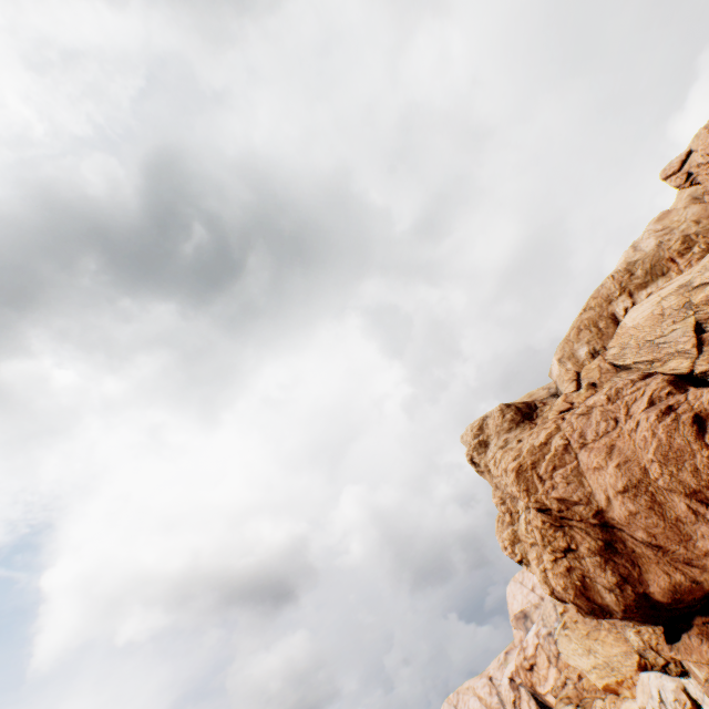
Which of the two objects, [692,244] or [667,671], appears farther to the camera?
[667,671]

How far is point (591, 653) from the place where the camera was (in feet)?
205

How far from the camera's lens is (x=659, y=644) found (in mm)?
52500

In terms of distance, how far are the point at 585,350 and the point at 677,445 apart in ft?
53.2

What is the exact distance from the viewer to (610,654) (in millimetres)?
59031

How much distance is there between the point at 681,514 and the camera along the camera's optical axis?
63.1 ft

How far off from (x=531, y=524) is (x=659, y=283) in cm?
2356

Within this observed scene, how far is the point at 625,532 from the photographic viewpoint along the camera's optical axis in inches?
861

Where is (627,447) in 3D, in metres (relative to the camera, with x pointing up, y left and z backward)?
(-5.69, -16.79, -21.80)

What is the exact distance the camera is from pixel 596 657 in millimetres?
61625

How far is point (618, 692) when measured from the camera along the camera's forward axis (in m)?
59.3

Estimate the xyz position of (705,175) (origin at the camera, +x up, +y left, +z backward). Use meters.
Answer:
(15.16, -29.72, -30.05)

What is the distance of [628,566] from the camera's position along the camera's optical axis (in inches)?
866

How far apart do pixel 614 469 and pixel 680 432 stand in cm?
410

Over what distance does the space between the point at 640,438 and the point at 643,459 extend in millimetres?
1204

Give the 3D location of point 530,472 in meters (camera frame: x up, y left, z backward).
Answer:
(-8.77, -13.06, -26.36)

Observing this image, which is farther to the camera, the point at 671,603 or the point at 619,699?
the point at 619,699

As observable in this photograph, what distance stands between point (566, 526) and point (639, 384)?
425 inches

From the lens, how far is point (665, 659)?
173 feet

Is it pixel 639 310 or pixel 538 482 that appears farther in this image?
pixel 639 310

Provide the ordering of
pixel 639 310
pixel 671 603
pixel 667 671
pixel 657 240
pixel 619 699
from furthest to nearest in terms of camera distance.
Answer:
1. pixel 619 699
2. pixel 667 671
3. pixel 657 240
4. pixel 639 310
5. pixel 671 603

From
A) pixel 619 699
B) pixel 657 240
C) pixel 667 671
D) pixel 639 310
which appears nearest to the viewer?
pixel 639 310

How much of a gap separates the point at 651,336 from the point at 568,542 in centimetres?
1578
